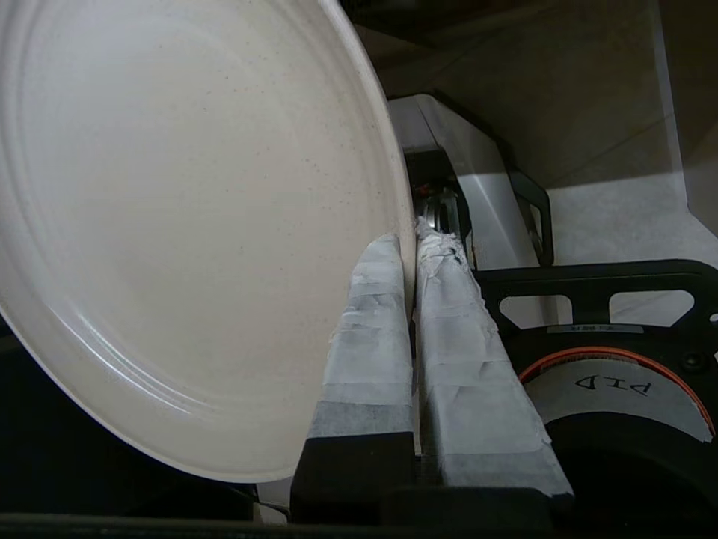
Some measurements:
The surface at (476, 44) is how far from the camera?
About 101 cm.

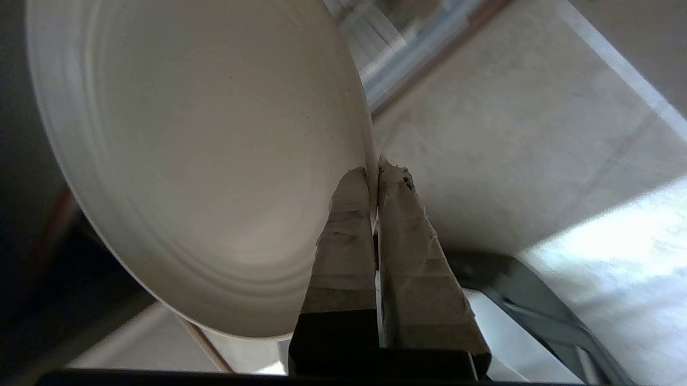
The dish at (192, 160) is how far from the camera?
About 19 cm.

